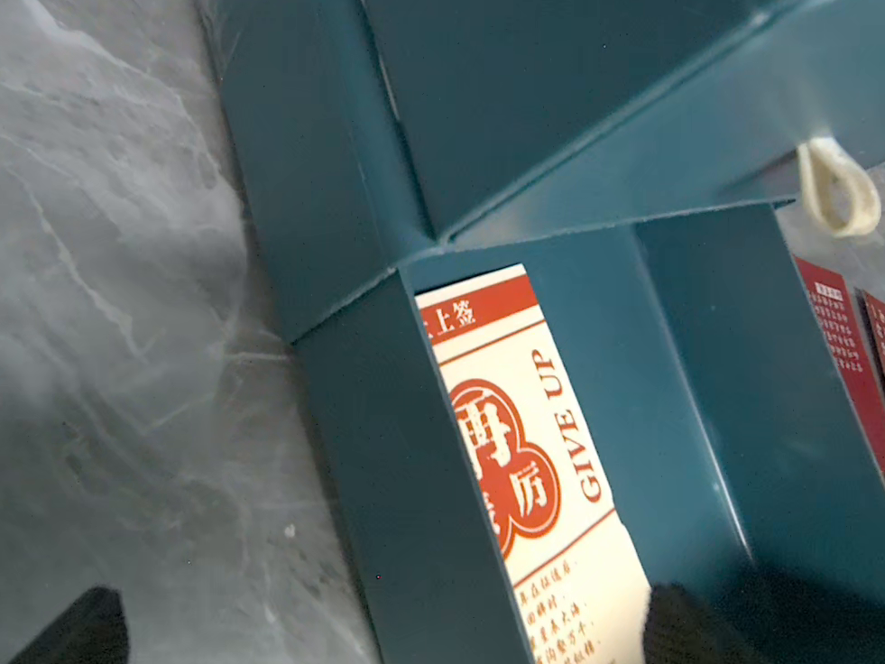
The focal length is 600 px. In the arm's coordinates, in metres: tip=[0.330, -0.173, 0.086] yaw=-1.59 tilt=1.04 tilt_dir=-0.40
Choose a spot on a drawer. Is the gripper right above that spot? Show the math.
Drawer: pixel (712, 383)
Going straight down, the gripper lands at: (239, 609)
Error right in the image ≈ 0.192 m
Error up in the image ≈ 0.079 m
Image right, in the arm's axes = (cos(yaw), sin(yaw)) = (cos(-1.59), sin(-1.59)) = (-0.019, -1.000)
Image up, in the arm's axes = (-sin(yaw), cos(yaw)) = (1.000, -0.019)
Move = error right · image right + error up · image up = 0.192 · (-0.019, -1.000) + 0.079 · (1.000, -0.019) = (0.075, -0.194) m
New position = tip + move = (0.330, -0.173) + (0.075, -0.194) = (0.405, -0.367) m
Distance to move = √(0.075² + (-0.194)²) = 0.208 m
Lined up (within 0.02 m)? 0.208 ≥ 0.02, so no
